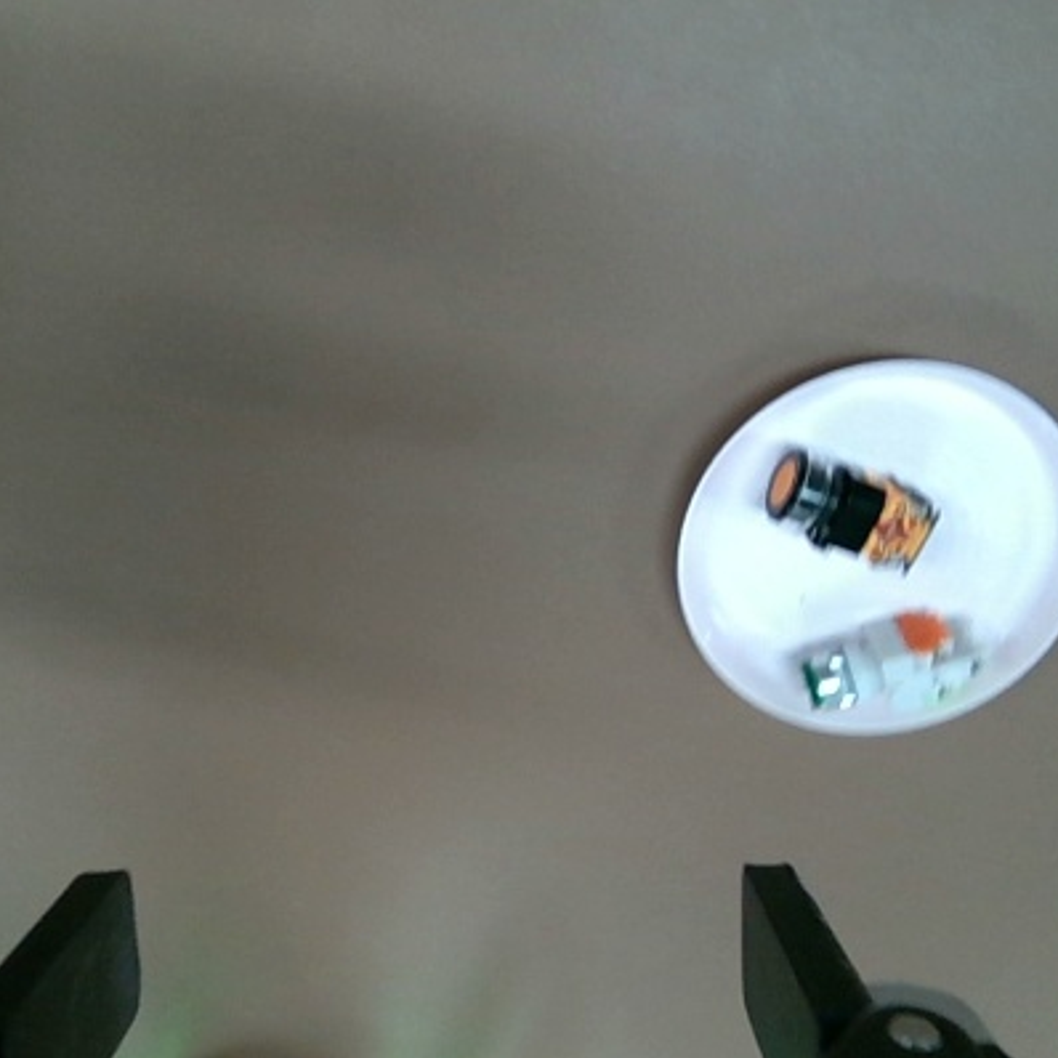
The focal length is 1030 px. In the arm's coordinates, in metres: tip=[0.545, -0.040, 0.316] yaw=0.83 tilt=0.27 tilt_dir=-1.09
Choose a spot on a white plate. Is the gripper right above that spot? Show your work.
White plate: at (1006, 562)
Where the gripper would land: (542, 382)
Error right in the picture ≈ 0.216 m
Error up in the picture ≈ -0.082 m
Picture right, in the arm's axes = (cos(yaw), sin(yaw)) = (cos(0.83), sin(0.83)) = (0.675, 0.738)
Picture up, in the arm's axes = (-sin(yaw), cos(yaw)) = (-0.738, 0.675)
Move = error right × picture right + error up × picture up = 0.216 × (0.675, 0.738) + (-0.082) × (-0.738, 0.675) = (0.206, 0.104) m
Goal = tip + move = (0.545, -0.040) + (0.206, 0.104) = (0.751, 0.064) m
Length of the move = √(0.206² + 0.104²) = 0.231 m
Lined up (within 0.02 m)? 0.231 ≥ 0.02, so no
